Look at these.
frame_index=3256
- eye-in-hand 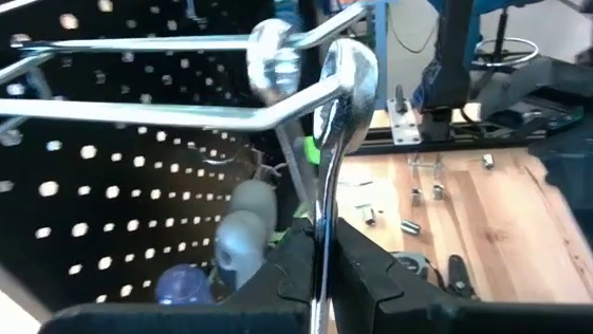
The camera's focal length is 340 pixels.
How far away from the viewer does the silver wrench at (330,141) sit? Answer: 8.6 cm
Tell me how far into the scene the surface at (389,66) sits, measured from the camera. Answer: 229.6 cm
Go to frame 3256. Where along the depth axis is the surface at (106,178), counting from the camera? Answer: 16.9 cm
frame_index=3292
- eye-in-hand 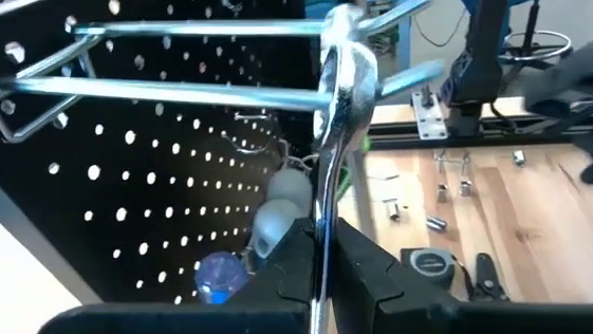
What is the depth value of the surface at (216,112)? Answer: 23.5 cm
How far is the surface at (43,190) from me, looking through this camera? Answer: 11.7 cm
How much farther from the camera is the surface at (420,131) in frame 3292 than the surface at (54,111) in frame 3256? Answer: 61.1 cm
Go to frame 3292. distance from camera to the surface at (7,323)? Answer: 57.9 cm
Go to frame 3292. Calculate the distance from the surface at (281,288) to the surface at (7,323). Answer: 76.2 cm
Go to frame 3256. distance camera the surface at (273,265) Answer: 7.2 cm
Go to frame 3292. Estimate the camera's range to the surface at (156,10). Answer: 17.2 cm
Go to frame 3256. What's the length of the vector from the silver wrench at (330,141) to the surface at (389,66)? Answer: 238.7 cm
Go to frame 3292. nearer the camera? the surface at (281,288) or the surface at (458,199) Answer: The surface at (281,288)
